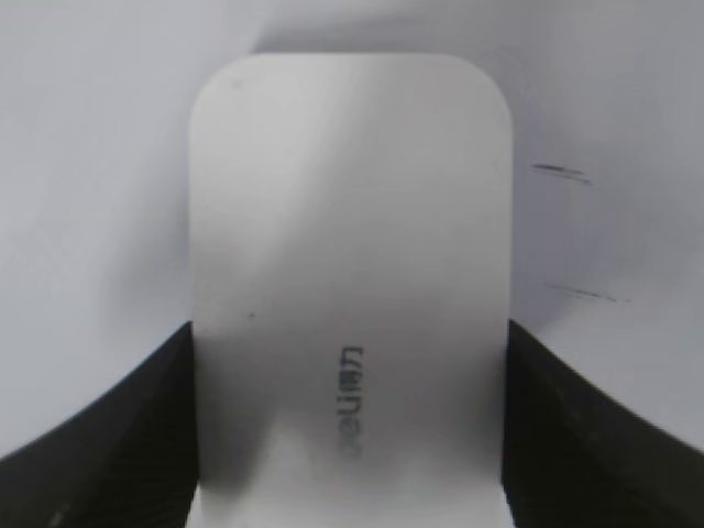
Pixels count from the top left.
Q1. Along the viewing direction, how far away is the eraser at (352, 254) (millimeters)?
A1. 103 millimeters

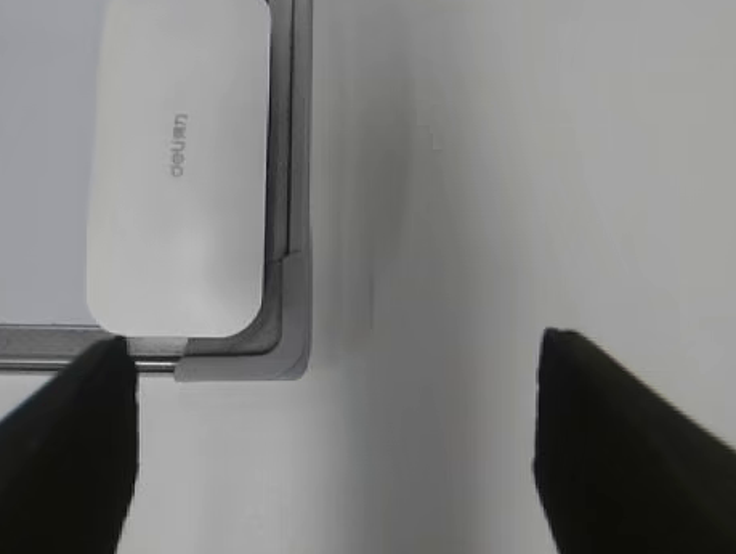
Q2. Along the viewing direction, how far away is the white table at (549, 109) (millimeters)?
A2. 324 millimeters

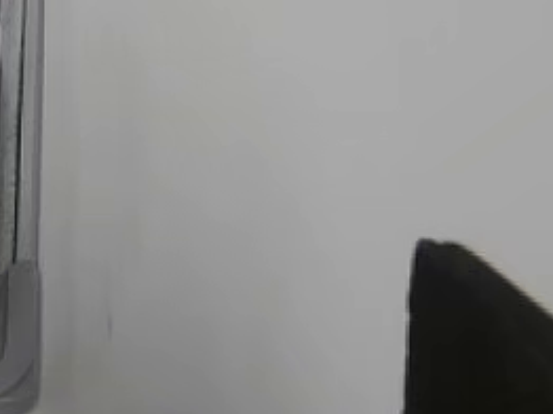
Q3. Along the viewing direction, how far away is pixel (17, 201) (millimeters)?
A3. 364 millimeters

